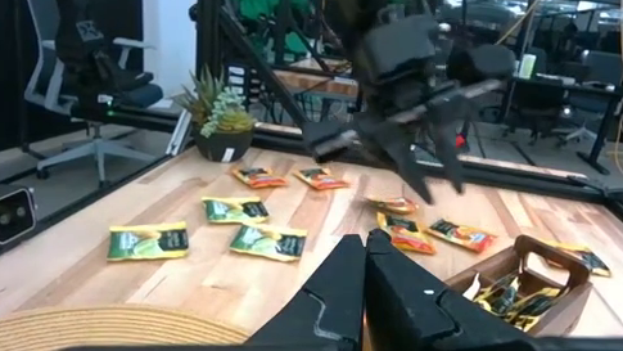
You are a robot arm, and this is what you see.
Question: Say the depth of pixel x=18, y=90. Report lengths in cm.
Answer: 264.2 cm

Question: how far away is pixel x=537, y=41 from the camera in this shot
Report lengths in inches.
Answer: 149.9 in

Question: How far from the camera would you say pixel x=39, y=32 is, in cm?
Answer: 217.2 cm

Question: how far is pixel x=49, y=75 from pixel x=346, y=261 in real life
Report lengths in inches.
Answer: 104.0 in

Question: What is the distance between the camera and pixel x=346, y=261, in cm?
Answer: 8.7 cm

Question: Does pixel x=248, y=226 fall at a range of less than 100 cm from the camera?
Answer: yes

